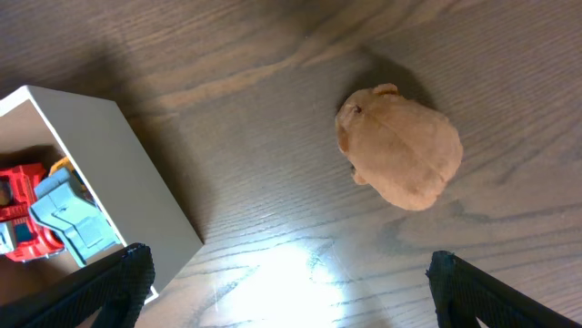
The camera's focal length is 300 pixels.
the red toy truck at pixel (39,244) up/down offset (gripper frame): Down by 10.6 centimetres.
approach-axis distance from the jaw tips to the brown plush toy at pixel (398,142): 13.8 centimetres.
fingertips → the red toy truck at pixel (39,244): 28.5 centimetres.
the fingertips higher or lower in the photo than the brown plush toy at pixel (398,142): Lower.
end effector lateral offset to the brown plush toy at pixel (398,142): Right by 8.3 centimetres.
